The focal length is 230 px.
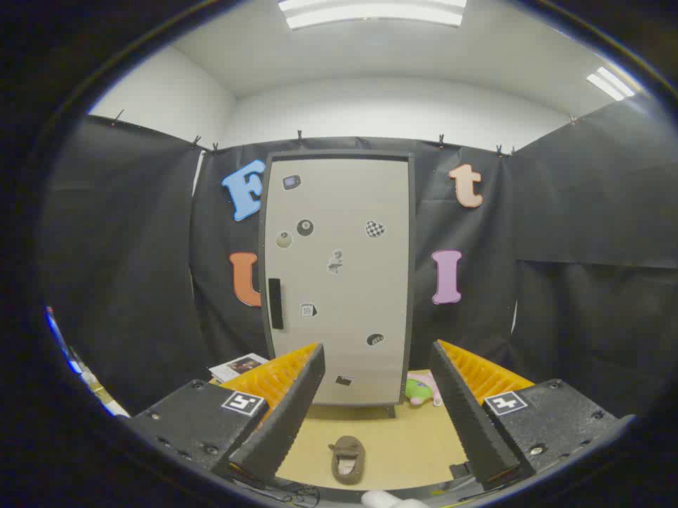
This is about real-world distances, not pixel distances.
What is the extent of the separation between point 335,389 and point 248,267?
2.586ft

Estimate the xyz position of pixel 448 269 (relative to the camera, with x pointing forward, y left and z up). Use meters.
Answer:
(1.063, -0.556, -0.093)

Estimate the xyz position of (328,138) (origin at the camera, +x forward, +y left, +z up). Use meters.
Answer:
(1.130, 0.082, 0.745)

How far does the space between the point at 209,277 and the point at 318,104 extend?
55.51 inches

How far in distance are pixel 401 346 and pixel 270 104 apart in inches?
73.90

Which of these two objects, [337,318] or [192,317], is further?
[192,317]

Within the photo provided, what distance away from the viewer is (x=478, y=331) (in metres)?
1.020

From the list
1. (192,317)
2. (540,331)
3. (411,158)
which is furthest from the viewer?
(192,317)

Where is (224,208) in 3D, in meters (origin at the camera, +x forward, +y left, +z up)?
(1.154, 0.658, 0.292)

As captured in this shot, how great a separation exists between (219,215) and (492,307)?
1625 millimetres

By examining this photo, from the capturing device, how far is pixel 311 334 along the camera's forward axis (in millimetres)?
560

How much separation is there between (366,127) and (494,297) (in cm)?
135.5

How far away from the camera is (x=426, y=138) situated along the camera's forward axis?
110.2 cm

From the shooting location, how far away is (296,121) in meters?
1.226

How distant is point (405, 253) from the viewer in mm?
534

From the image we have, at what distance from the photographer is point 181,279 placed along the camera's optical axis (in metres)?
1.008

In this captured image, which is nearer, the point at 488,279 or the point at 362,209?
the point at 362,209

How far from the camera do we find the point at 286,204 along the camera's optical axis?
558mm

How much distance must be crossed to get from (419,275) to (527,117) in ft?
5.681

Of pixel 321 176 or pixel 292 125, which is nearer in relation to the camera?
pixel 321 176

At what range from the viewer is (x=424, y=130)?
110.8 centimetres

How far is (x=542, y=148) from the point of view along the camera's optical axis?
2.159 feet

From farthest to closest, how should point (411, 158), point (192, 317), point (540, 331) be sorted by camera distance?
point (192, 317), point (540, 331), point (411, 158)
